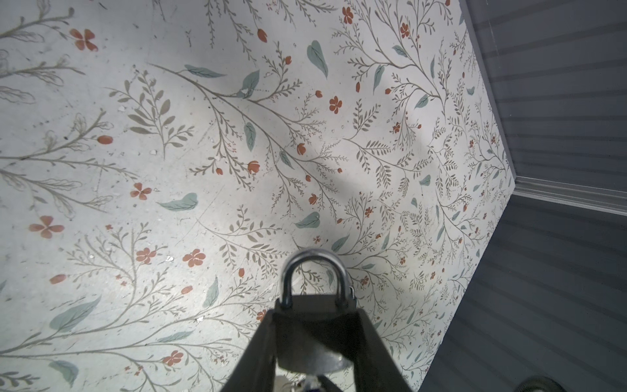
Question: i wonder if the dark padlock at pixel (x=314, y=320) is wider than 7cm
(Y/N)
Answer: N

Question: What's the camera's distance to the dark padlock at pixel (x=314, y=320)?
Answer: 8.5cm

